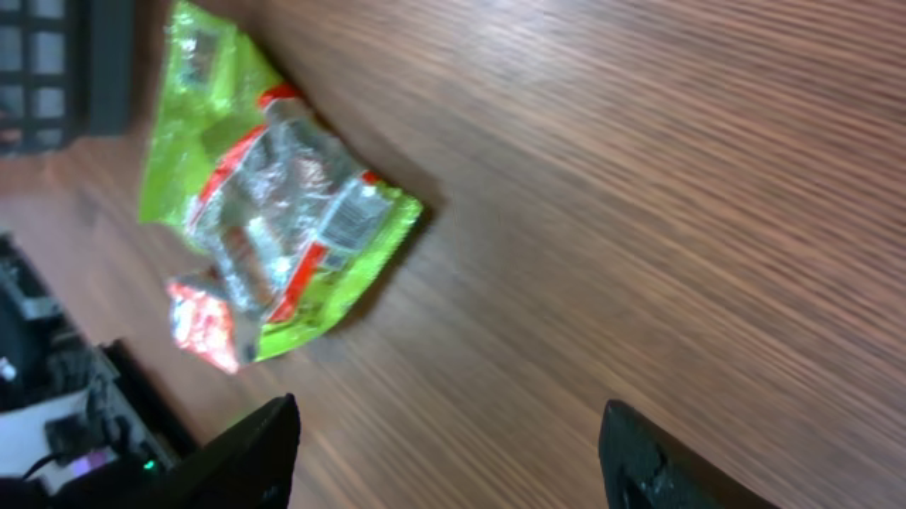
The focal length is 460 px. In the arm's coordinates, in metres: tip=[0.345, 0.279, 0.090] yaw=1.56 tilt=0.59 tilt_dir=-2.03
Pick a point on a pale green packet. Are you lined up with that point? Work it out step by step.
Pale green packet: pixel (218, 72)
Spot straight below the gripper: (584, 302)
Gap right in the picture ≈ -0.199 m
Gap up in the picture ≈ 0.102 m
Picture right, in the arm's axes = (cos(yaw), sin(yaw)) = (cos(1.56), sin(1.56)) = (0.011, 1.000)
Picture up, in the arm's axes = (-sin(yaw), cos(yaw)) = (-1.000, 0.011)
Move = gap right * picture right + gap up * picture up = -0.199 * (0.011, 1.000) + 0.102 * (-1.000, 0.011) = (-0.104, -0.198) m
New position = tip + move = (0.345, 0.279) + (-0.104, -0.198) = (0.241, 0.081) m
Distance to move = sqrt((-0.104)^2 + (-0.198)^2) = 0.224 m
Lined up (within 0.02 m)? 0.224 >= 0.02, so no
